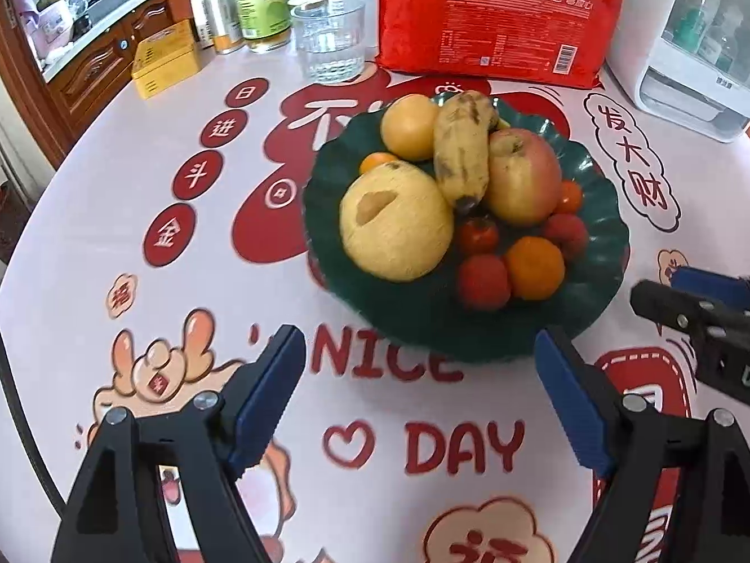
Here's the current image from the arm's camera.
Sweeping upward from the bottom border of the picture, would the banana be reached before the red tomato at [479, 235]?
no
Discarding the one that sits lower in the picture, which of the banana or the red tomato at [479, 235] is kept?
the banana
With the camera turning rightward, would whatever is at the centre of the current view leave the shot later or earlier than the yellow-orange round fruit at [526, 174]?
earlier
